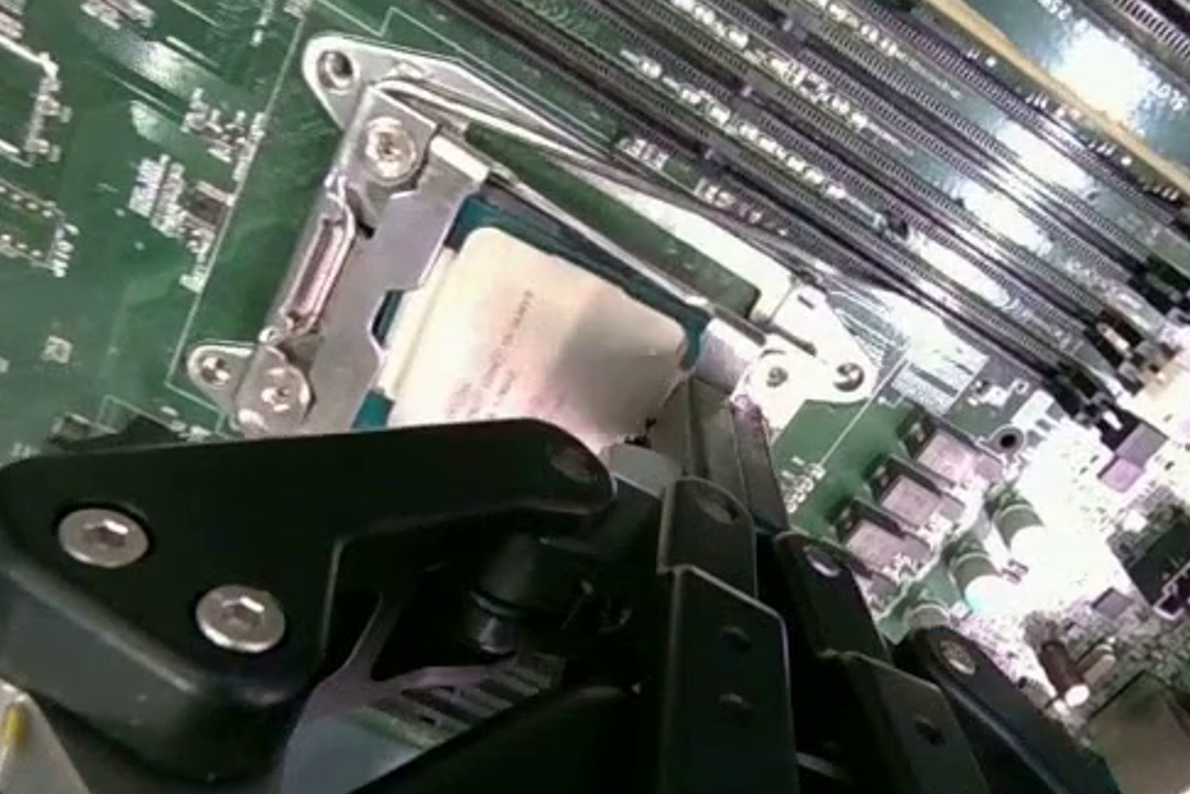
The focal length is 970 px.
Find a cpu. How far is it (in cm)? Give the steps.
Location: (527, 341)
Edge pixels: (422, 314), (639, 423)
Size in pixels = √((639 - 422)² + (423 - 314)²) = 243 px
True size ≈ 4.0 cm
Distance from the camera = focal length × true size / size in pixels = 970 × 4.0 / 243 = 16.0 cm
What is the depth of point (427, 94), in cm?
14.4
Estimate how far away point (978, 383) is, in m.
0.168
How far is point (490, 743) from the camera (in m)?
0.079
